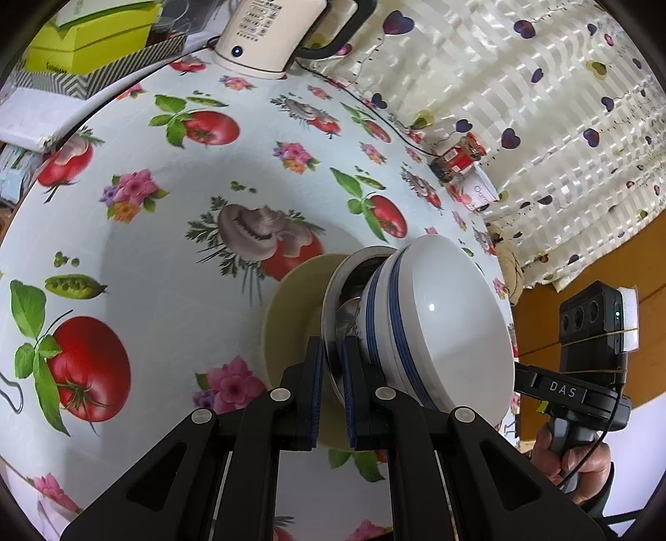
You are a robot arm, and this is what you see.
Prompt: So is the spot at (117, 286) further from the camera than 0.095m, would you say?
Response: yes

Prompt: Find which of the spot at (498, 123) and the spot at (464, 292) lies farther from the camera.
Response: the spot at (498, 123)

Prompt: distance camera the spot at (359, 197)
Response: ~0.300m

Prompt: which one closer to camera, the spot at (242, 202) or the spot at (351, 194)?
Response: the spot at (242, 202)

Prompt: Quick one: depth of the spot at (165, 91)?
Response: ~0.195m

